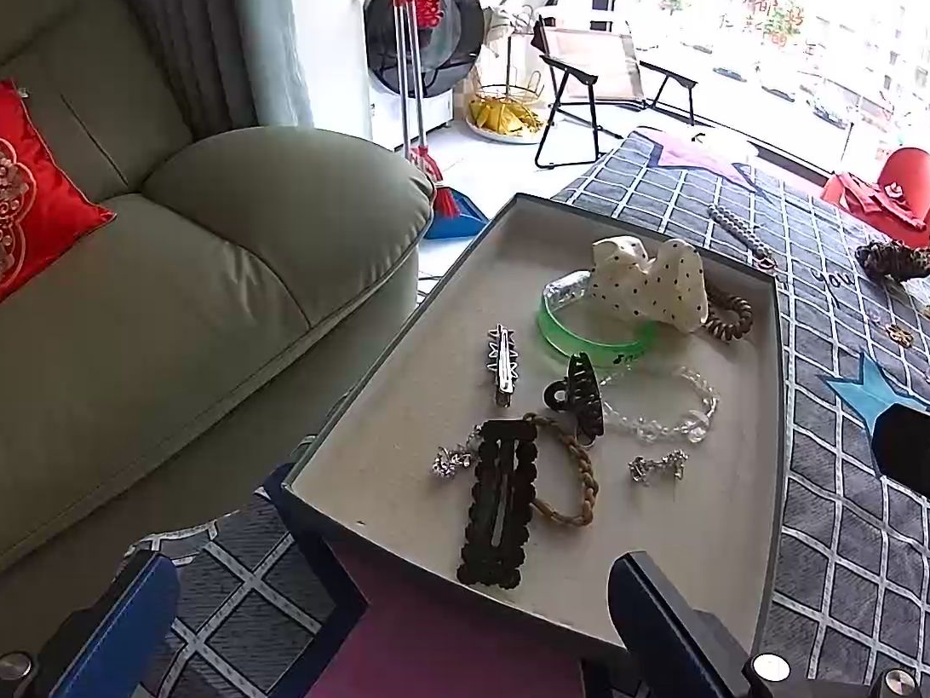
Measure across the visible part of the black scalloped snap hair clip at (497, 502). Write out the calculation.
Physical size ≈ 2.7 cm
Edge pixels: (473, 498), (532, 508)
Apparent size = sqrt((532 - 473)^2 + (508 - 498)^2) = 60 px
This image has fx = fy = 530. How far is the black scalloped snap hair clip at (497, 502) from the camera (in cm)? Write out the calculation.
Depth = focal length * physical size / apparent size = 530 * 2.7 / 60 = 23.9 cm
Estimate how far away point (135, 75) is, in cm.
76.0
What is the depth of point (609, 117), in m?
1.413
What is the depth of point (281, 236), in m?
0.538
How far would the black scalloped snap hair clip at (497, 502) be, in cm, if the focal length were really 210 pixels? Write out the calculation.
Depth = focal length * physical size / apparent size = 210 * 2.7 / 60 = 9.4 cm
